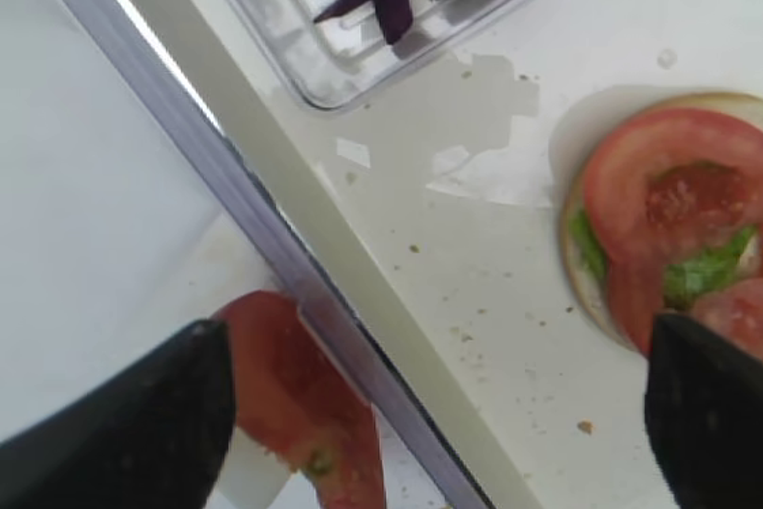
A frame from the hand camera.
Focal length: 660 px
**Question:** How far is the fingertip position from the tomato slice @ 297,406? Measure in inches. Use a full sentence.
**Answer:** Measured from the fingertips, the tomato slice @ 297,406 is 3.4 in away.

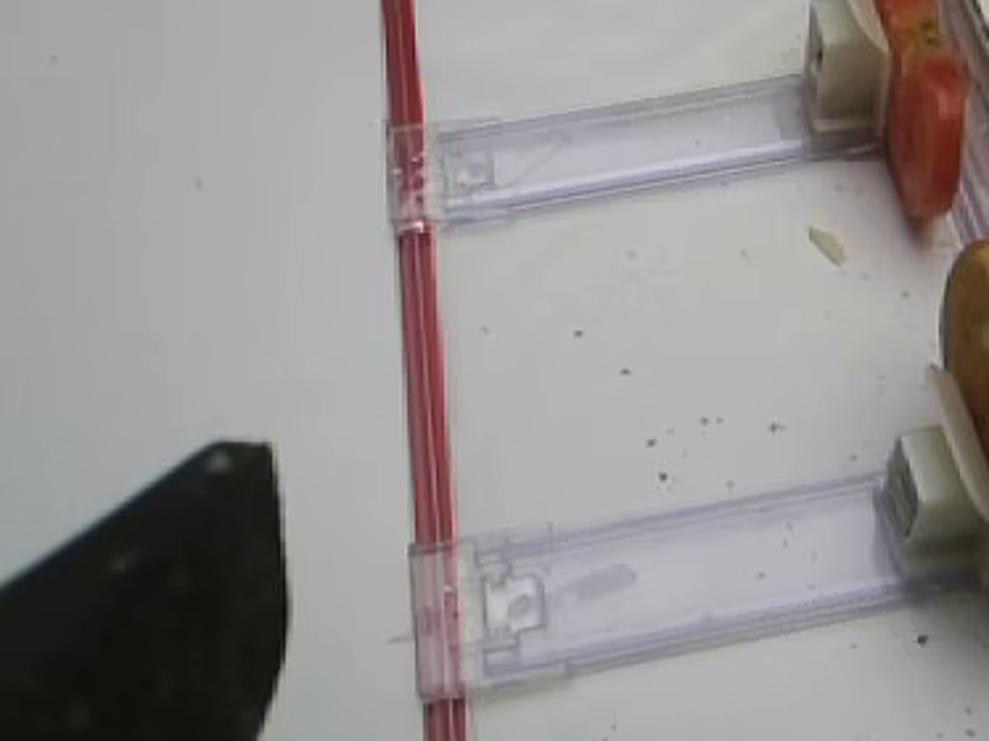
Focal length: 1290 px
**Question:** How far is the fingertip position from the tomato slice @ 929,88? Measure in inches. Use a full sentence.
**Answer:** Measured from the fingertips, the tomato slice @ 929,88 is 9.7 in away.

